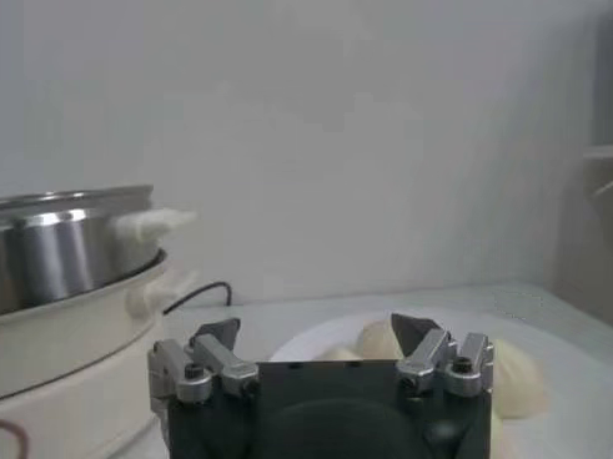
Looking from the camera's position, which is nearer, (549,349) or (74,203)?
(74,203)

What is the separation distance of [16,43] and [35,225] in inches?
21.06

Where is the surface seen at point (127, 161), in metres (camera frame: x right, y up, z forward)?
(-0.302, 0.115, 0.699)

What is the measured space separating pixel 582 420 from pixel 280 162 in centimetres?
53.4

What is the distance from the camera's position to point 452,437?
4.94 inches

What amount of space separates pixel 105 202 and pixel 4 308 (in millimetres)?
102

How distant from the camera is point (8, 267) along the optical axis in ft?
0.925

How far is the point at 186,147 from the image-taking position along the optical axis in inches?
27.47

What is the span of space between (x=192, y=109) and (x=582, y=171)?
0.693m

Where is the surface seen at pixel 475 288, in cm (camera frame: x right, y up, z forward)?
(29.7, -10.4, 72.5)

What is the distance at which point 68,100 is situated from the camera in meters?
0.676

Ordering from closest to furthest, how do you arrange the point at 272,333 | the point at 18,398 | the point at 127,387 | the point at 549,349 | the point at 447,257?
1. the point at 18,398
2. the point at 127,387
3. the point at 549,349
4. the point at 272,333
5. the point at 447,257

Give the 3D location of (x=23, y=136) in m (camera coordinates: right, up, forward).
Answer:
(-0.471, 0.155, 0.686)

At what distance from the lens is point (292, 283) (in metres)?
0.738

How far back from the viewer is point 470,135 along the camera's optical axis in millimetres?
718

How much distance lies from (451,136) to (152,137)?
1.667ft

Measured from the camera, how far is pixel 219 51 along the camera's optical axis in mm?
669

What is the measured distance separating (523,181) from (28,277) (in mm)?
747

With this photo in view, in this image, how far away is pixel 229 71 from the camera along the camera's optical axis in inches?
26.63

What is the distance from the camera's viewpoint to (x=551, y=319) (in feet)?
1.890

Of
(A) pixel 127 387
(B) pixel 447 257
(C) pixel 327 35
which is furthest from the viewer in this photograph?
(B) pixel 447 257

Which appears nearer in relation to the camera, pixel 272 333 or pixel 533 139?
pixel 272 333

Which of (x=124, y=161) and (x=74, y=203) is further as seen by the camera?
(x=124, y=161)
